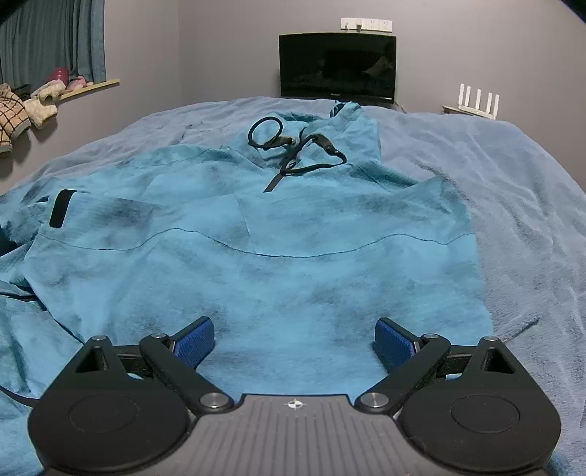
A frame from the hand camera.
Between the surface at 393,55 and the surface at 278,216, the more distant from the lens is the surface at 393,55.
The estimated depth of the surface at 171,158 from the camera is 46 centimeters.
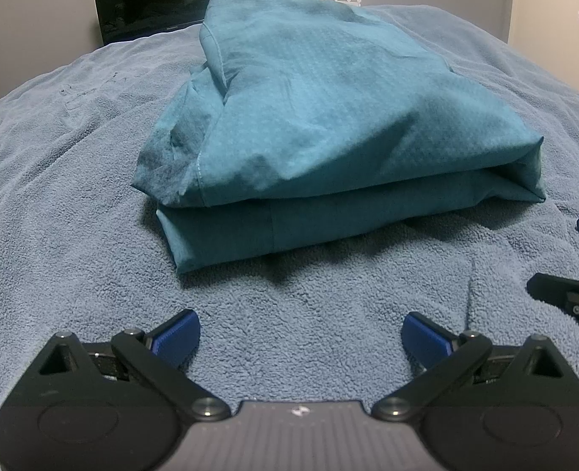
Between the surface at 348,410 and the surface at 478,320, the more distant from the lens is the surface at 478,320.
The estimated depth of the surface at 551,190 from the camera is 24 centimeters.
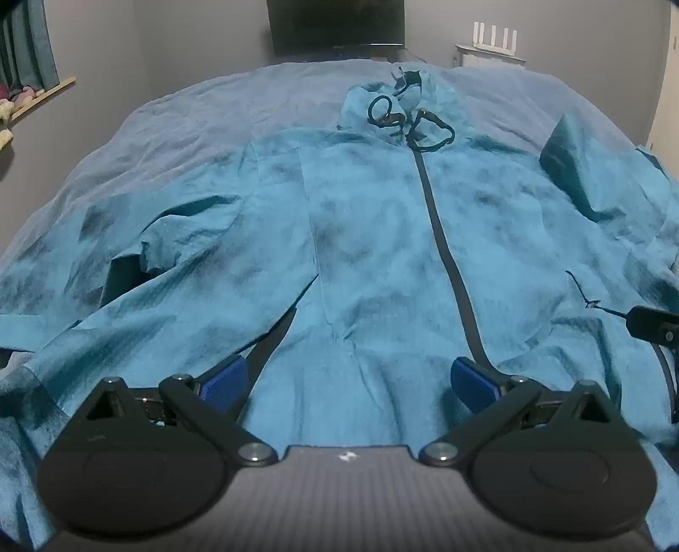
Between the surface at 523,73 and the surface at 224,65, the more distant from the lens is the surface at 224,65.
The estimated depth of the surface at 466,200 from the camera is 43 centimeters.
